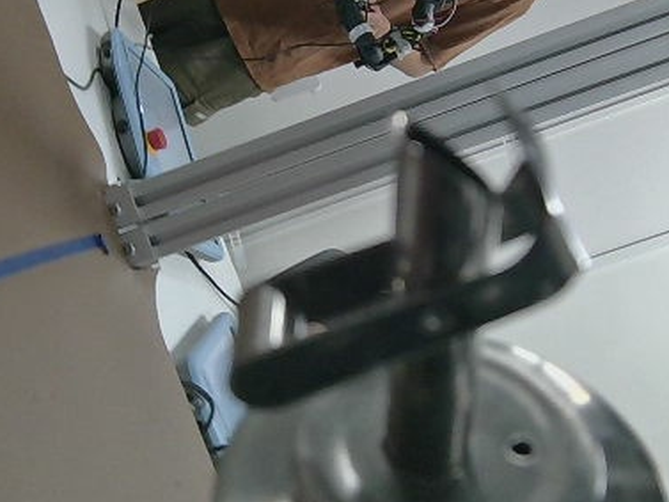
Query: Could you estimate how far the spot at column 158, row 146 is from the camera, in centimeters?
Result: Around 102.4cm
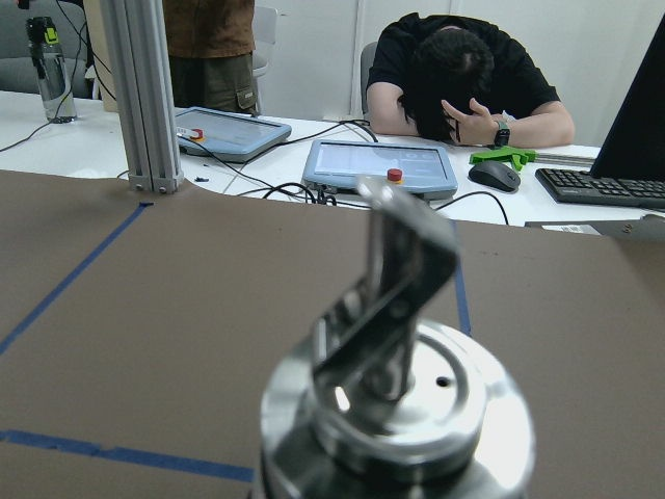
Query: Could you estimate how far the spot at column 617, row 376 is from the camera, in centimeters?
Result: Around 41.4cm
